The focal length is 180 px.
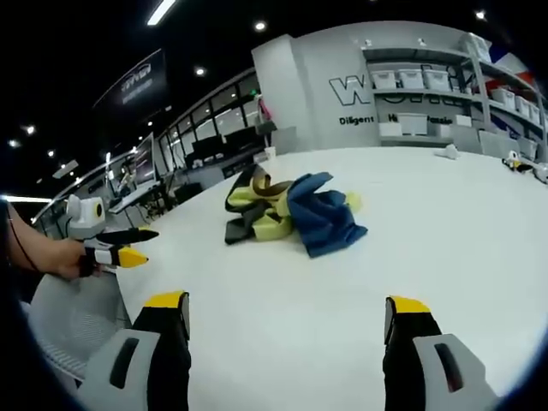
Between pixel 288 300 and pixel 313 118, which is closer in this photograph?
pixel 288 300

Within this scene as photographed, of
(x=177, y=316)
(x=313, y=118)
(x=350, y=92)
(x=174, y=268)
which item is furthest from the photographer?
(x=313, y=118)

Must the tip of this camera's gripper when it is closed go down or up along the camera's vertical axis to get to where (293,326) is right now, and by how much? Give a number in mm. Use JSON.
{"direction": "down", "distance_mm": 59}

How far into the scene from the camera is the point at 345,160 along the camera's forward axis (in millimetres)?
732

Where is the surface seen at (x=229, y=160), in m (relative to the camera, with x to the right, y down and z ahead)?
(-0.742, -0.742, 2.347)

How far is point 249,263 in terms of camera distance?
269 millimetres

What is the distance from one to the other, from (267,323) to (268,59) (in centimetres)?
321.5

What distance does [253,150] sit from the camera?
2.65 meters

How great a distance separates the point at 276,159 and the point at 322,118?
1837 millimetres

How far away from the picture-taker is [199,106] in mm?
3999

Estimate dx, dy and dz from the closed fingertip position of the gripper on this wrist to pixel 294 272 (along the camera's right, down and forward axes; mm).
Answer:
(2, 22, 104)

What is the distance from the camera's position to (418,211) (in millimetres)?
276

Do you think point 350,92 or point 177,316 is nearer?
point 177,316

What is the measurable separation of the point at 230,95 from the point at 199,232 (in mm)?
4281

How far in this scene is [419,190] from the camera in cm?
34.4

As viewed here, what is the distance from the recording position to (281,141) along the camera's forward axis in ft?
8.13

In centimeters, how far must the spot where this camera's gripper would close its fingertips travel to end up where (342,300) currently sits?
7.9

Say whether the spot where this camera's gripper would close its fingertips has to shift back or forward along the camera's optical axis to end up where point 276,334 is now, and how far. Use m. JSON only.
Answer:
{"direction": "forward", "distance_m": 0.026}

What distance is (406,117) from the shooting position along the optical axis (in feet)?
5.15

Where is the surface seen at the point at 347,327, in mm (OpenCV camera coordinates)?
(61, 109, 143)

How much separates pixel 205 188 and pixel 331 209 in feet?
8.67

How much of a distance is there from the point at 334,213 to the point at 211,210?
0.40 meters

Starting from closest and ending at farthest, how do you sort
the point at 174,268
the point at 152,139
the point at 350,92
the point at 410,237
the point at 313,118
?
the point at 410,237, the point at 174,268, the point at 152,139, the point at 350,92, the point at 313,118

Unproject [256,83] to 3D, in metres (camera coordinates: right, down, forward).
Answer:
(-0.574, -2.750, 3.056)

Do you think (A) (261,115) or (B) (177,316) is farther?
(A) (261,115)

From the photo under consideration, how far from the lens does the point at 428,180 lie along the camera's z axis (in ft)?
1.25
